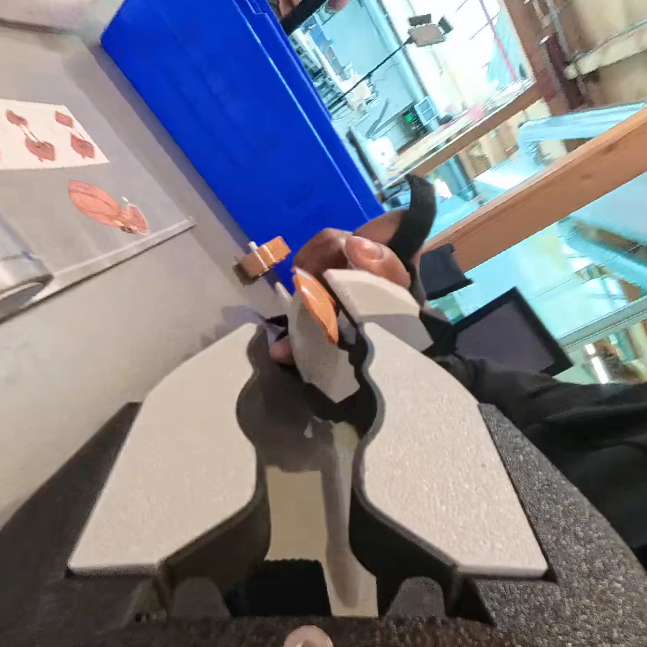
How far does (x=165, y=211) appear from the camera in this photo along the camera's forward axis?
0.294 m

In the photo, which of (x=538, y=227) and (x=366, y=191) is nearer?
(x=366, y=191)

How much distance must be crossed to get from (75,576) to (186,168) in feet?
1.174

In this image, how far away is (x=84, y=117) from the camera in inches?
10.59

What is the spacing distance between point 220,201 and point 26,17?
16.8cm

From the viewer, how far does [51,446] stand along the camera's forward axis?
0.469 ft

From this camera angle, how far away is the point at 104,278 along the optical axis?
0.211 meters

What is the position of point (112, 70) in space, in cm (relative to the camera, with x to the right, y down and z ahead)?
(-16.2, -19.0, 34.2)

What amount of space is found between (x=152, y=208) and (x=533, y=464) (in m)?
0.273

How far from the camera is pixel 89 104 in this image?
11.13 inches

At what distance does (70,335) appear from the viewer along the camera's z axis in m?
0.175

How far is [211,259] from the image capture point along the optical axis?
1.047 feet

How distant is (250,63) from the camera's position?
0.334m

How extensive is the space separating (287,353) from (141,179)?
0.153 metres

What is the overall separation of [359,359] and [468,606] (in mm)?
71

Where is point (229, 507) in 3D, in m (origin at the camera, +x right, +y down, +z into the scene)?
(-0.016, 0.031, 0.067)

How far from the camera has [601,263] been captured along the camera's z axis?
4692 millimetres

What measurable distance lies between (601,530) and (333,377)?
0.149 metres

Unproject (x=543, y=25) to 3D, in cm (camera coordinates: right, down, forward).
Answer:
(244.7, -330.0, 520.6)
